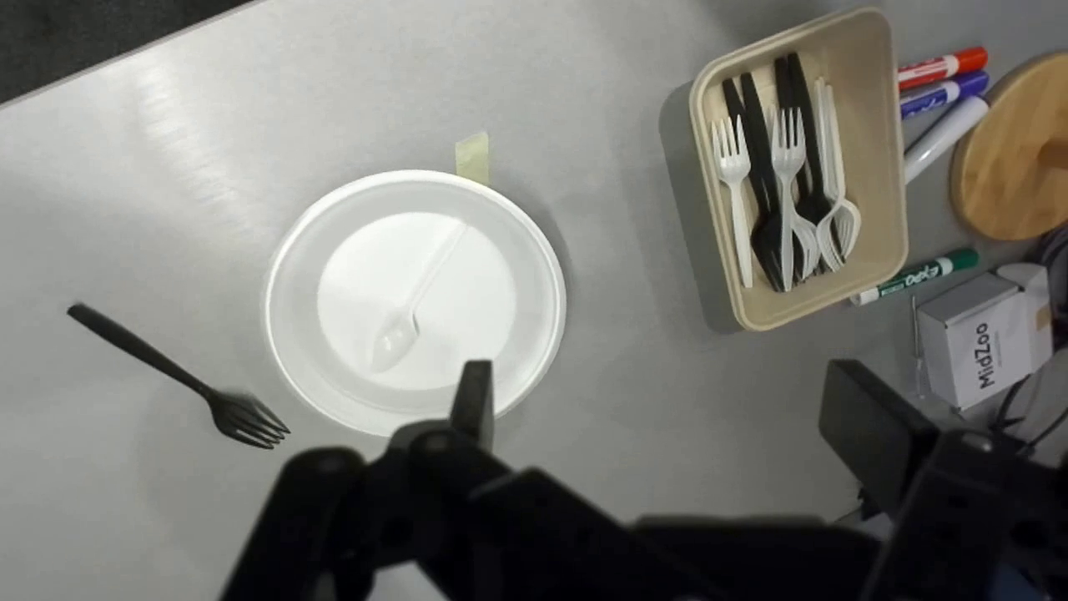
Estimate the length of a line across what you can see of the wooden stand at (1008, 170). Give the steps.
True span ≈ 14.8 cm
Edge pixels: (1008, 73), (1008, 240)
Span in pixels = 240 − 73 = 167 px
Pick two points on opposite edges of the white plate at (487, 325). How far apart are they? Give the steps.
True span ≈ 22.3 cm
Edge pixels: (265, 326), (561, 272)
Span in pixels = √((561 − 265)² + (326 − 272)²) = 301 px
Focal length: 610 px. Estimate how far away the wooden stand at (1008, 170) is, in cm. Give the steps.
Depth = focal length × true span / span in pixels = 610 × 14.8 / 167 = 54.1 cm
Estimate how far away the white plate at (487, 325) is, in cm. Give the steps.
Depth = focal length × true span / span in pixels = 610 × 22.3 / 301 = 45.2 cm
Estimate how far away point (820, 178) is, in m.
0.483
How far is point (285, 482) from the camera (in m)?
0.104
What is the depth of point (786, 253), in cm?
49.5
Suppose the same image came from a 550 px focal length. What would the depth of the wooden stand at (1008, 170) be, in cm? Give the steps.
Depth = focal length × true span / span in pixels = 550 × 14.8 / 167 = 48.7 cm
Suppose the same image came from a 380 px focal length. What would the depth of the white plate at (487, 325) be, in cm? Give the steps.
Depth = focal length × true span / span in pixels = 380 × 22.3 / 301 = 28.2 cm
